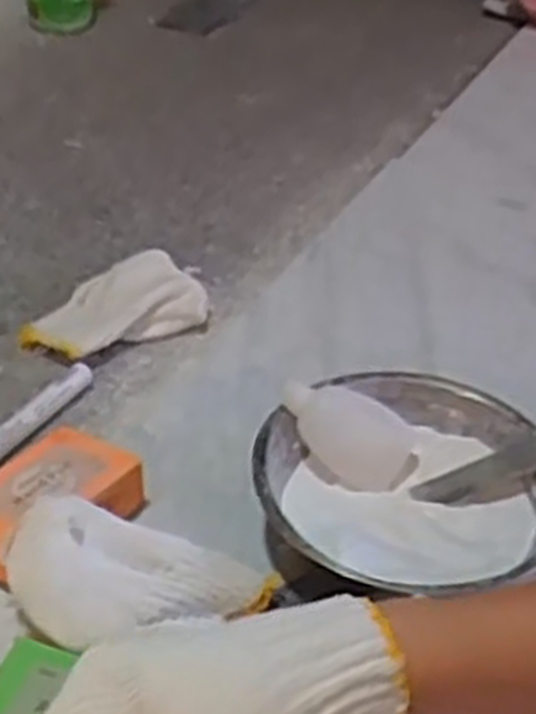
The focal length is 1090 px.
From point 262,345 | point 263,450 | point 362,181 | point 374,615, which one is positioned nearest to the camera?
point 374,615

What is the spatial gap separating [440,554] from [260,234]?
38.0 cm

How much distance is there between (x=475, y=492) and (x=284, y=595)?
4.91 inches

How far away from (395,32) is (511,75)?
156 mm

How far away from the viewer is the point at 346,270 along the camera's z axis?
808 millimetres

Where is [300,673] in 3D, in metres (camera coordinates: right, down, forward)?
(0.011, 0.104, 0.350)

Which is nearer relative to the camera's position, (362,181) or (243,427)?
(243,427)

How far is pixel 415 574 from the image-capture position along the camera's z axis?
1.722 feet

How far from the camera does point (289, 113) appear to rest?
1011 mm

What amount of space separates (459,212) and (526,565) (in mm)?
426

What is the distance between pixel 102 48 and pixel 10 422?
21.76 inches

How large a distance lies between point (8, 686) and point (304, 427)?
21.4cm

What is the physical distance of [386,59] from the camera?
1.12 meters

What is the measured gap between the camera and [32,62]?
1.05 m

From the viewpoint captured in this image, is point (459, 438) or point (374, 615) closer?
point (374, 615)

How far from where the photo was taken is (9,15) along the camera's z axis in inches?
45.93

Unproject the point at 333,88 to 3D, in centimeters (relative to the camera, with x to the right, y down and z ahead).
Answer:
(6.2, -25.0, 105.5)

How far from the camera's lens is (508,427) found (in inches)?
23.71

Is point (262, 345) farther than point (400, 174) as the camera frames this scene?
No

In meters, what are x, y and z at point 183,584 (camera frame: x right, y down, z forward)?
(-0.040, 0.109, 0.513)

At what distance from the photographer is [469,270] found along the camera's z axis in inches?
32.25

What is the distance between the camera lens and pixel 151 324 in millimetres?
732

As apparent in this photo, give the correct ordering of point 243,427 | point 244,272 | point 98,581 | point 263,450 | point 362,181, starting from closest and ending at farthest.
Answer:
point 98,581
point 263,450
point 243,427
point 244,272
point 362,181
